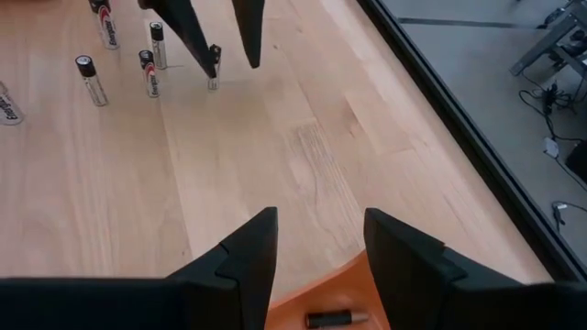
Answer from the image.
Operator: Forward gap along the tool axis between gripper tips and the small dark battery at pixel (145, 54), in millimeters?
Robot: 137mm
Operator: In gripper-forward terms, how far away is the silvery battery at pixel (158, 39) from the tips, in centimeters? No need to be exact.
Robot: 17cm
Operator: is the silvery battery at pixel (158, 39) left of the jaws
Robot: yes
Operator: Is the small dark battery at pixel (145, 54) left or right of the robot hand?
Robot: left
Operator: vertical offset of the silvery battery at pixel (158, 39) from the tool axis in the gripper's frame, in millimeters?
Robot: up by 68mm
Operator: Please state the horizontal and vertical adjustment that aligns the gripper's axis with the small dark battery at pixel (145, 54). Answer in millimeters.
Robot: left by 122mm, up by 57mm
